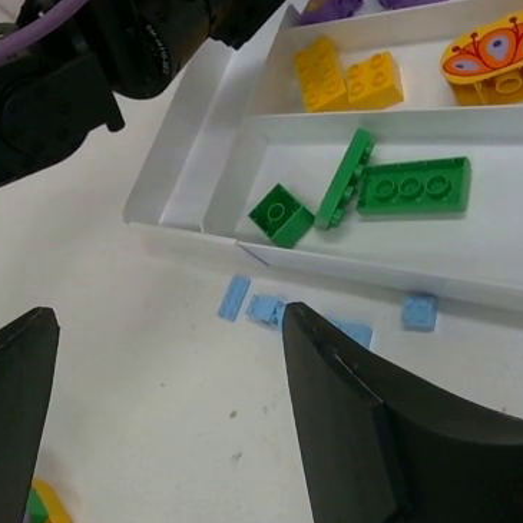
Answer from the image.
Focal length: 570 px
Query: Suppose a light puff of air blows the yellow two-by-four brick located at 318,68 slightly toward the camera's right. Do the yellow two-by-four brick located at 318,68 and the green brick located at 417,188 end up closer together or further apart?
Result: Closer together.
Query: If the robot must leave behind whichever item appears nearer the top of the photo, which of the yellow two-by-four brick located at 318,68 or the green brick located at 417,188 does it take?
Result: The green brick.
